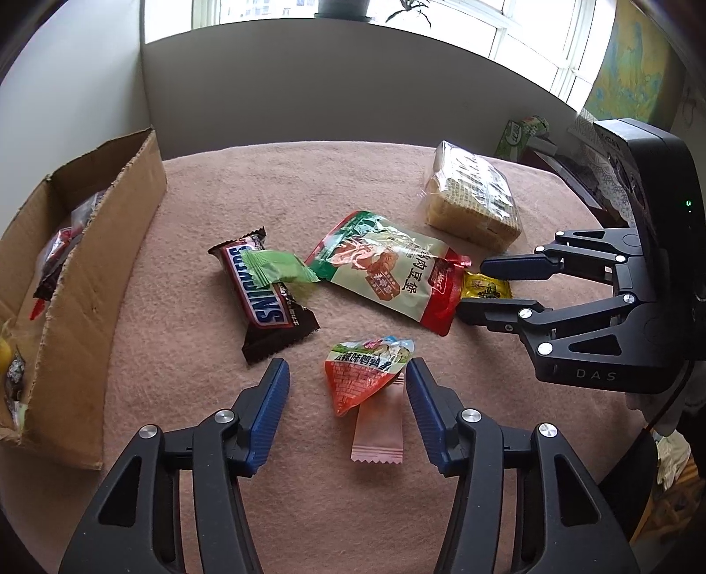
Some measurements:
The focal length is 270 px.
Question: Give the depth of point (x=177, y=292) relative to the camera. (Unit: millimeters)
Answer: 143mm.

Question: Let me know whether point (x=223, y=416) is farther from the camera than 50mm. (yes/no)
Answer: Yes.

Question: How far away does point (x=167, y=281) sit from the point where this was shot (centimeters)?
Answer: 14.5cm.

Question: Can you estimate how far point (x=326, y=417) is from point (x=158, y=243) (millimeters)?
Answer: 168mm.

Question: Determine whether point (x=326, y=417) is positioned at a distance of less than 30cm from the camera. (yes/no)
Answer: Yes.

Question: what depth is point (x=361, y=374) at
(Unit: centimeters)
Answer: 11.0cm.

